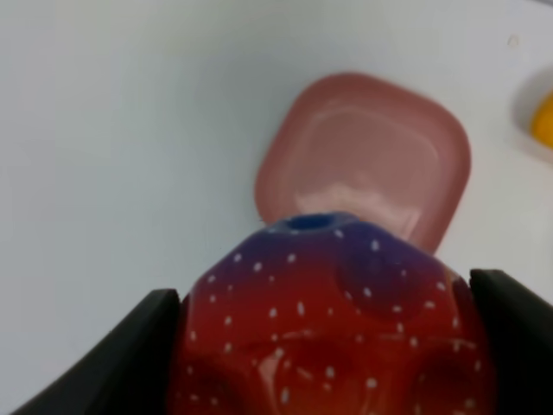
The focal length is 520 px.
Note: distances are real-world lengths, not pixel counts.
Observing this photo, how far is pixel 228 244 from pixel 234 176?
0.169 ft

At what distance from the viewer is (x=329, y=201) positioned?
0.373 metres

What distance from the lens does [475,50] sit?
386 millimetres

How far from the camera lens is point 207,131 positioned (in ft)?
1.325

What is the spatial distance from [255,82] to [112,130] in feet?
0.393

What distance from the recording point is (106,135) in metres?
0.417

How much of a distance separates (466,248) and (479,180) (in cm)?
4.9

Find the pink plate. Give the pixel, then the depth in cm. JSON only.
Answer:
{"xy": [372, 146], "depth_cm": 37.7}

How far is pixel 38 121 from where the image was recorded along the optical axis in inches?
16.90

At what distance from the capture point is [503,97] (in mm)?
375

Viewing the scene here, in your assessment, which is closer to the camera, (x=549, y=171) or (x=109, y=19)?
(x=549, y=171)

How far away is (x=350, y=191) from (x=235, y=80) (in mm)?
128

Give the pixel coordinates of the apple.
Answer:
[327, 328]

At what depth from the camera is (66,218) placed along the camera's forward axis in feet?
1.334

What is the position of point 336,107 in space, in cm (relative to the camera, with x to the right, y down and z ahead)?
(4.6, -7.7, 38.7)

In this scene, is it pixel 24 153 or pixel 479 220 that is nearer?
pixel 479 220

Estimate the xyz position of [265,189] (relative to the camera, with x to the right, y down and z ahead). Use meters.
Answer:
(-0.007, -0.015, 0.380)

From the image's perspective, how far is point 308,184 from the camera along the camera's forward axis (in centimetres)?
37.9
